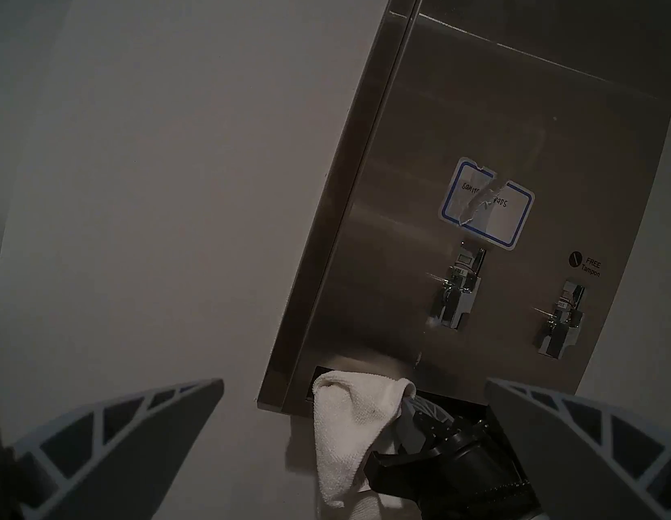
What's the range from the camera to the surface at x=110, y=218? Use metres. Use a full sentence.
The surface at x=110, y=218 appears at a camera distance of 0.381 m.
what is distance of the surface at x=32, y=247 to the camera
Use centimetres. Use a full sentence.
The depth of the surface at x=32, y=247 is 37.5 cm.
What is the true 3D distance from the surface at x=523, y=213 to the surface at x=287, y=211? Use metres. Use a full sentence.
The Euclidean distance from the surface at x=523, y=213 to the surface at x=287, y=211 measures 0.229 m.
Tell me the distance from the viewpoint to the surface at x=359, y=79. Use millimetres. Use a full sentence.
Seen from the camera, the surface at x=359, y=79 lies at a depth of 386 mm.
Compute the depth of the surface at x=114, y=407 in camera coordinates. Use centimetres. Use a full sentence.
In camera coordinates, the surface at x=114, y=407 has a depth of 7.9 cm.
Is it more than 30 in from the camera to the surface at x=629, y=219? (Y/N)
N.
